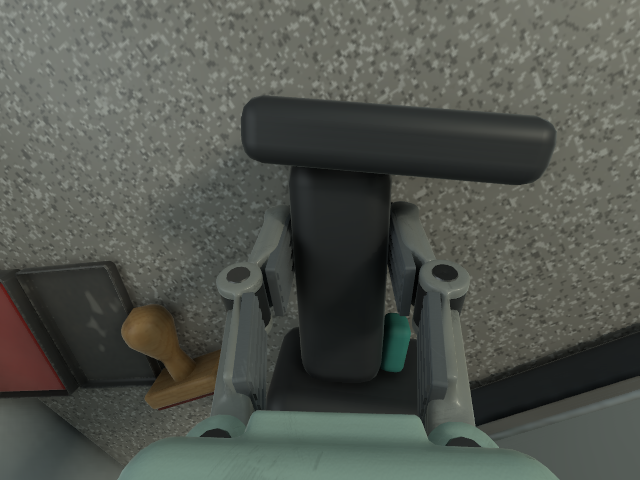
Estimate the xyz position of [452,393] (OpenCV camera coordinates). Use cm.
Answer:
(3.1, 3.6, 7.4)

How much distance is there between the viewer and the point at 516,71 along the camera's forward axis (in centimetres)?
15.6

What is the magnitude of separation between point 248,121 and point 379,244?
0.06 metres

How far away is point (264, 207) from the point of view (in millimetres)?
194

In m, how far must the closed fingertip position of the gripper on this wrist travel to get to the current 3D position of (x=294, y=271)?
0.02

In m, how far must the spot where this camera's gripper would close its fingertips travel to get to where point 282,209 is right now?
0.03

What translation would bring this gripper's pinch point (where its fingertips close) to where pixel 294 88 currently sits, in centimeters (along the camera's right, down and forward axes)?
(-2.2, -8.1, 3.0)

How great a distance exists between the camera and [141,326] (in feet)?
0.67

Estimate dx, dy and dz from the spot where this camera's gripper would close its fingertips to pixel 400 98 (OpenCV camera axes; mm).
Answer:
(33, -75, 28)

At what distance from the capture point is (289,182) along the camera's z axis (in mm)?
120

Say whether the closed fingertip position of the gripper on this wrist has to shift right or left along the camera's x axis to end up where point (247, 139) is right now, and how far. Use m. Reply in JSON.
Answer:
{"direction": "left", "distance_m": 0.030}

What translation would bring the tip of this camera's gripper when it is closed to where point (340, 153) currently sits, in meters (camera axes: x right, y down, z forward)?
(-0.003, -0.027, -0.044)

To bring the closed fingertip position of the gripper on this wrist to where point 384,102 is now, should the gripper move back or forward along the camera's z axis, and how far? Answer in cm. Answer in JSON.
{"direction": "forward", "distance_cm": 3.0}

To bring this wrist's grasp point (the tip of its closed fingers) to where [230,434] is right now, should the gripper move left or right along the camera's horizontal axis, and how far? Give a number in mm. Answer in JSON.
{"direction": "left", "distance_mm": 27}

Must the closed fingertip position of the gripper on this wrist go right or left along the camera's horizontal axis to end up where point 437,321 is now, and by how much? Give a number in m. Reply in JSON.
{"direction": "right", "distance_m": 0.023}

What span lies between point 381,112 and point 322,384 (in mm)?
121

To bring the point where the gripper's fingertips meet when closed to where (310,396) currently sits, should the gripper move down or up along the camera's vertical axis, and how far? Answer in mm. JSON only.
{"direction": "down", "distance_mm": 69}

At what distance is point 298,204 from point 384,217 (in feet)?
0.11

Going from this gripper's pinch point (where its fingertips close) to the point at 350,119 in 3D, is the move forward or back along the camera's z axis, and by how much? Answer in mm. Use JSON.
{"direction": "back", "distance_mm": 47}

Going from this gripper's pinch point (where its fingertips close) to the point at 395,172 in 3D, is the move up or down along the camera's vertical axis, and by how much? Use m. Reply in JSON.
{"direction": "up", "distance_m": 0.022}
